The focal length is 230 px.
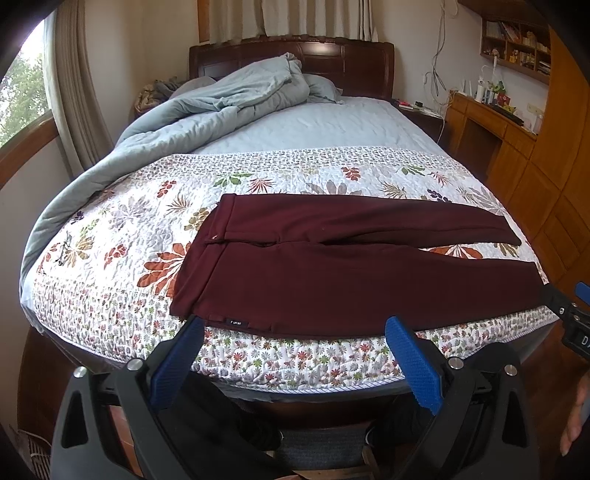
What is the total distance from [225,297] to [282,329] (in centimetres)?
10.9

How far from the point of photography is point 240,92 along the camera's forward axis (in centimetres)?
101.4

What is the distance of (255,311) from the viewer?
13.74 inches

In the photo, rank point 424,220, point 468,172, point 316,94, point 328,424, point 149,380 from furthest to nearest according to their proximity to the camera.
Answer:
point 316,94 → point 468,172 → point 328,424 → point 424,220 → point 149,380

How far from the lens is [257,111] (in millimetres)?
1049

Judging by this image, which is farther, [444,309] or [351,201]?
[351,201]

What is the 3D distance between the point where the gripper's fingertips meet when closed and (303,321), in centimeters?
22.6

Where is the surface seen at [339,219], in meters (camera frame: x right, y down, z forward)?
(0.097, -0.070, 0.484)

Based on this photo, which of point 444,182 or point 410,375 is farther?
point 444,182

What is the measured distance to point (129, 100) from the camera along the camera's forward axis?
123.7 centimetres

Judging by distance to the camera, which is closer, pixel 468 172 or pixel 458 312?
pixel 458 312

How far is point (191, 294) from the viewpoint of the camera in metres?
0.358

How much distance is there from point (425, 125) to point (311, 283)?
2026 millimetres

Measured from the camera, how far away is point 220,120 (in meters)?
0.905

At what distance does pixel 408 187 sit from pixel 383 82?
1618mm

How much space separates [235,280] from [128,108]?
2039mm

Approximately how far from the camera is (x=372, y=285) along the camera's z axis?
0.382m

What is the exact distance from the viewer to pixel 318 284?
1.263ft

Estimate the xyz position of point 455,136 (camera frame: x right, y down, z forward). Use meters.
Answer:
(1.636, -1.173, 1.651)

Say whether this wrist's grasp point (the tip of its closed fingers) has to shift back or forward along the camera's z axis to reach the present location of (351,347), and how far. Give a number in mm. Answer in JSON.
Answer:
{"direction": "forward", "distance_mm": 195}

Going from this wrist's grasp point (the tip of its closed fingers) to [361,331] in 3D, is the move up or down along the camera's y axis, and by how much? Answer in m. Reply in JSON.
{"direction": "down", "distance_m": 0.092}

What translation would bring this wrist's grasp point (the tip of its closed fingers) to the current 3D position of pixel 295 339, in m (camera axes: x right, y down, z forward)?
(0.001, 0.102, 0.206)

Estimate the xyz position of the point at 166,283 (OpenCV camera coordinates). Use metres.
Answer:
(-0.247, 0.063, 0.386)

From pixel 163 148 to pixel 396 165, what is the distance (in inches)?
35.07

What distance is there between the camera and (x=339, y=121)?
41.26 inches

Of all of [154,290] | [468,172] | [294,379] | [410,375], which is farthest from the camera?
[468,172]

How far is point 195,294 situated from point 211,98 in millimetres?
1105
